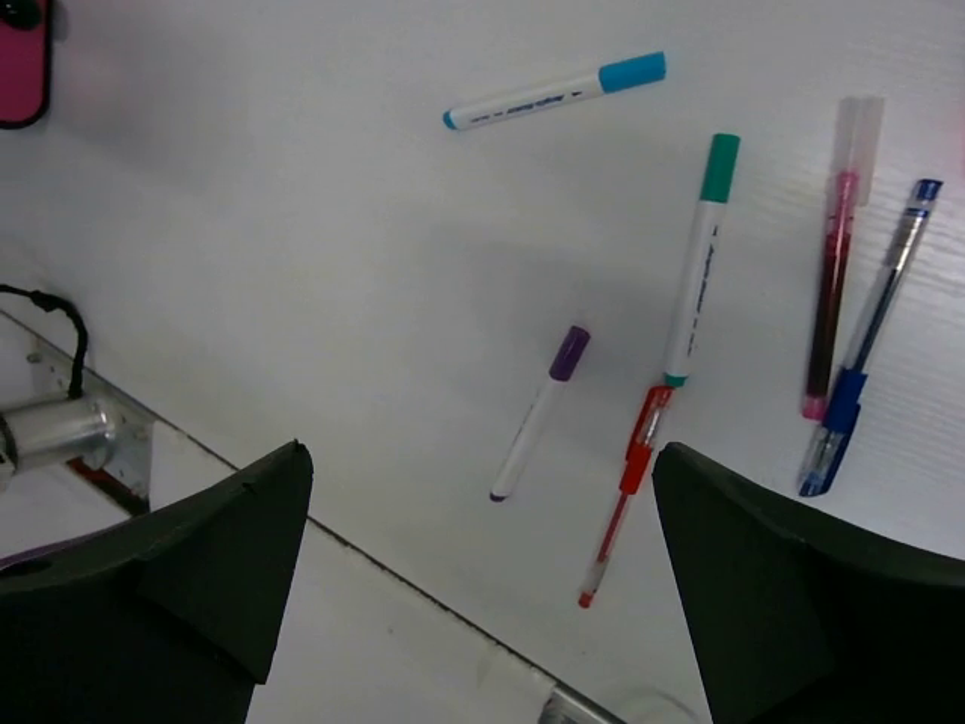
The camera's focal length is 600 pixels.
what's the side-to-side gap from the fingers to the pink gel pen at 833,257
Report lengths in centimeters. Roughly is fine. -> 15 cm to the right.
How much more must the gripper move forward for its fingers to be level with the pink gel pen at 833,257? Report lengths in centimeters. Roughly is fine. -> Approx. 13 cm.
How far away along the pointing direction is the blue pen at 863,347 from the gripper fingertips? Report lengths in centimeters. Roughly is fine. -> Approx. 10 cm.
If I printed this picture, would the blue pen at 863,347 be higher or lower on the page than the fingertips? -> Higher.
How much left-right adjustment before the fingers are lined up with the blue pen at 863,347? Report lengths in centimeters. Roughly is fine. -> 17 cm to the right.
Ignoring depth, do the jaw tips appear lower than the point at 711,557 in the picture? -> No.
